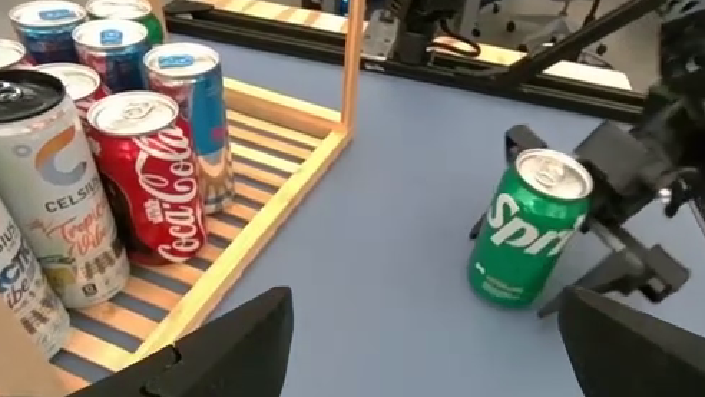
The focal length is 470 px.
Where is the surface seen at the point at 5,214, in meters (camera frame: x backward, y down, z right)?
(-0.254, 0.009, -0.182)

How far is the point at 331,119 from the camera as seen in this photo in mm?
520

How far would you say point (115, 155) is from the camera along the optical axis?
0.307m

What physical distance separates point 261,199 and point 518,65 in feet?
1.354

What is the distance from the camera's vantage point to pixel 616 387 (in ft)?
0.259

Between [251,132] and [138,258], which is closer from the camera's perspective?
[138,258]

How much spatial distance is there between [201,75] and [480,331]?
0.287 meters

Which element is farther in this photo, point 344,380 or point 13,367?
point 344,380

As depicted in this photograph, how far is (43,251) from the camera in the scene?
0.969 feet

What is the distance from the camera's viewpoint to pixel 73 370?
0.300m

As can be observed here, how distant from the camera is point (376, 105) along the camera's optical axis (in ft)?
1.994

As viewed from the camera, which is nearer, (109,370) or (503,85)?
(109,370)

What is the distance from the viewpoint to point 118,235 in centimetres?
34.1

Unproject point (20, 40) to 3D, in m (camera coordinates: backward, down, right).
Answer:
(-0.378, -0.120, -0.254)

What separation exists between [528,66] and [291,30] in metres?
0.347

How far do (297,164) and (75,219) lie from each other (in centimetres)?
24.2

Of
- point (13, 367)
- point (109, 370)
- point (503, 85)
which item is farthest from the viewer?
point (503, 85)

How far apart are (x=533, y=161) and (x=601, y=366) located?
27.5 cm

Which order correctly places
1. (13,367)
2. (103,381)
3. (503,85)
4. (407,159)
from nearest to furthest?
(103,381)
(13,367)
(407,159)
(503,85)

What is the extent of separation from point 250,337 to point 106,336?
11.53 inches

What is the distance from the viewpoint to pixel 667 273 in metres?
0.317

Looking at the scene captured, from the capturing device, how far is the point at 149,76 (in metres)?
0.346

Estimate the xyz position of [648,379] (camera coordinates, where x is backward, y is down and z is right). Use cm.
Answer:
(-7.1, 3.0, 4.9)
